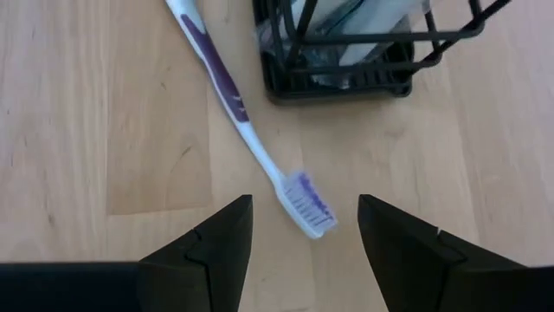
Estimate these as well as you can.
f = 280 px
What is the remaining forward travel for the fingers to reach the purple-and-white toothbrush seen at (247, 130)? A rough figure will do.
Still 0.04 m.
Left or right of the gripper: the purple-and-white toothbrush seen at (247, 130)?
Left, as far as I can tell.
